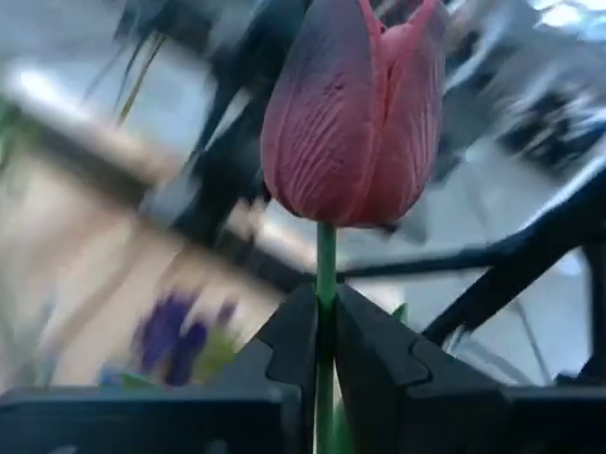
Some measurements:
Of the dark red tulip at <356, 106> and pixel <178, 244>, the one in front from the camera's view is the dark red tulip at <356, 106>.
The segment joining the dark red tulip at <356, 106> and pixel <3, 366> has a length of 387 mm.
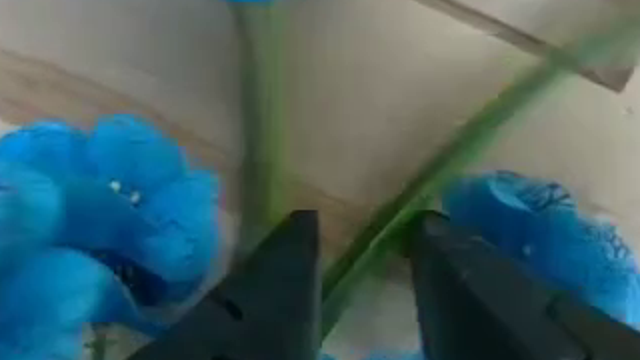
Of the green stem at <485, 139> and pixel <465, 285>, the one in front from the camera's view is pixel <465, 285>.
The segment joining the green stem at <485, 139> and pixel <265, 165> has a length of 35 mm.
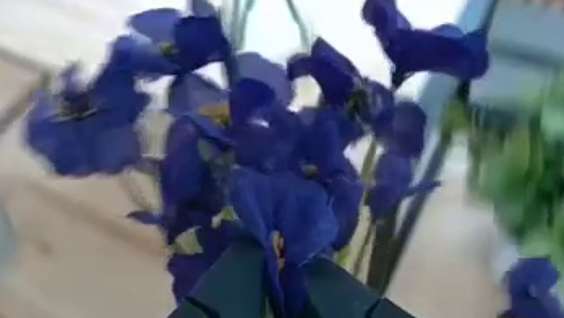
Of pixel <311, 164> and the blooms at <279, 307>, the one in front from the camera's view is the blooms at <279, 307>.
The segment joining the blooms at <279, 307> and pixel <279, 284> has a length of 4 mm.
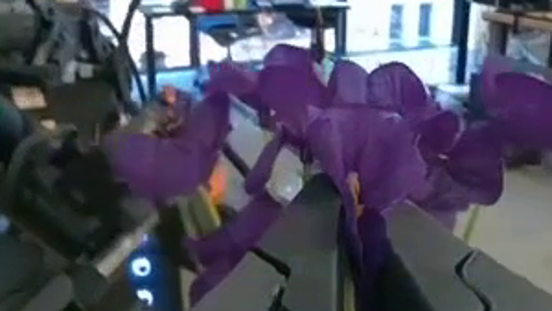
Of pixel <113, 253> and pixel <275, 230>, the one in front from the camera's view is pixel <275, 230>.
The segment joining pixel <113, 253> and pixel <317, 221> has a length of 278 mm.
